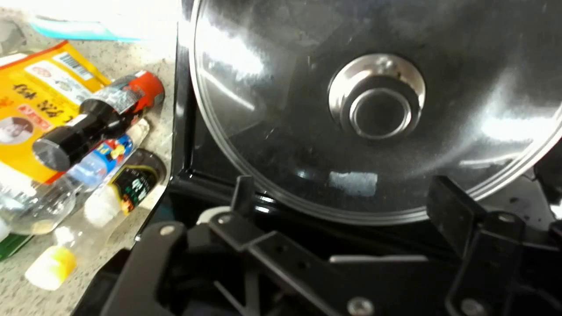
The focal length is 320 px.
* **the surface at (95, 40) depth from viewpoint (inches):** 14.9
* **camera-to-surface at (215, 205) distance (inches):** 15.2
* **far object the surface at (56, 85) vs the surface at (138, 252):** surface at (56, 85)
